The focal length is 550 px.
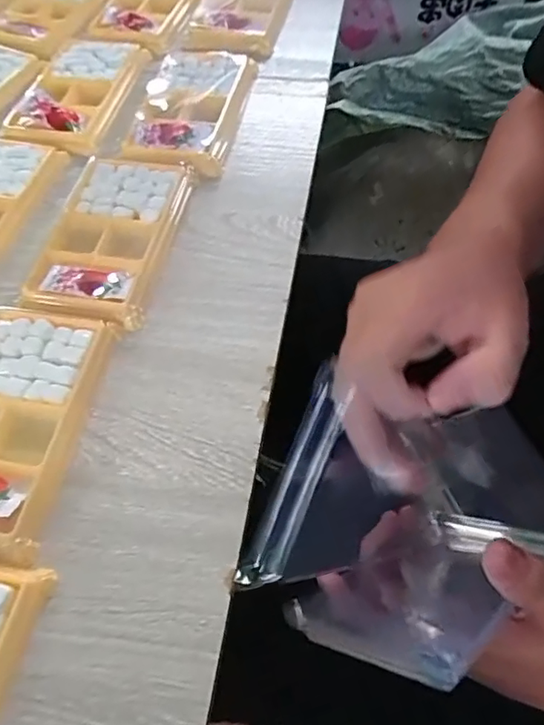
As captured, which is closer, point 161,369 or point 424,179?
point 161,369

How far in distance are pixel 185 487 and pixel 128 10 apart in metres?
0.46

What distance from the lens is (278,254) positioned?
354 millimetres

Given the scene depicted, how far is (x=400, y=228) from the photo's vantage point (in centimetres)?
92.3

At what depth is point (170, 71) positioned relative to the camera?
446mm

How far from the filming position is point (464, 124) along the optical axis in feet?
2.42

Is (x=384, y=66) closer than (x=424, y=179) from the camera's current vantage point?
Yes

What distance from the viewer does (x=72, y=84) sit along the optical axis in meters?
0.45

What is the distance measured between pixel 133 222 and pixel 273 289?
0.10 meters

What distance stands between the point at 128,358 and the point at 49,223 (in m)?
0.14

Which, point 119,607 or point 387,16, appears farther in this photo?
point 387,16

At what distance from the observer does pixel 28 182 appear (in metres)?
0.39

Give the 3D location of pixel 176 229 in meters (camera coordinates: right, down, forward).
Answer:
(-0.063, -0.086, 0.363)

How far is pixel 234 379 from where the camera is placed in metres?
0.30

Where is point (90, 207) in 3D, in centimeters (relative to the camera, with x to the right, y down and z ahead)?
(-12.0, -10.2, 36.8)

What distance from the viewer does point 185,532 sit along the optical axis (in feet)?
0.84

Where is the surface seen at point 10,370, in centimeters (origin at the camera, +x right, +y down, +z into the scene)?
(-14.3, 0.5, 29.8)

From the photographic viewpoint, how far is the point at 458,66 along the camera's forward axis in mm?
719

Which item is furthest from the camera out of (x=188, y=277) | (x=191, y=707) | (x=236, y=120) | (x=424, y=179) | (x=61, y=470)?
(x=424, y=179)

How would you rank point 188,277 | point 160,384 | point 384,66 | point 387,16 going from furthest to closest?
point 387,16, point 384,66, point 188,277, point 160,384

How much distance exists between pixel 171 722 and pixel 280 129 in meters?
0.38

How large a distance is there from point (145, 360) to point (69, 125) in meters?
0.23

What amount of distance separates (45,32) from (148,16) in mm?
99
